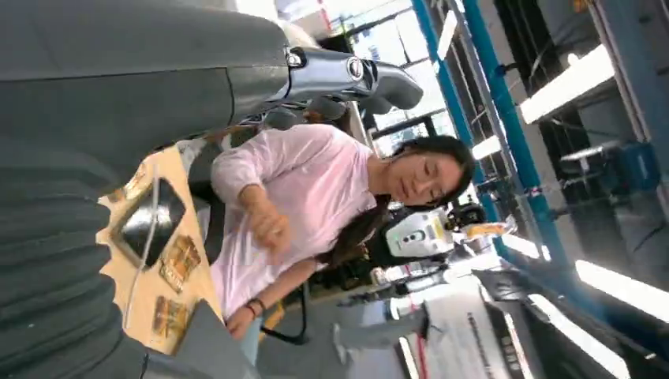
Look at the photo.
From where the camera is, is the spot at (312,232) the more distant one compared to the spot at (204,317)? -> yes
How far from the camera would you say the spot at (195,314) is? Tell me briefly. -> Its depth is about 0.599 m.
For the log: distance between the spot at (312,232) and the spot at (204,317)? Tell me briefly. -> Roughly 0.344 m.
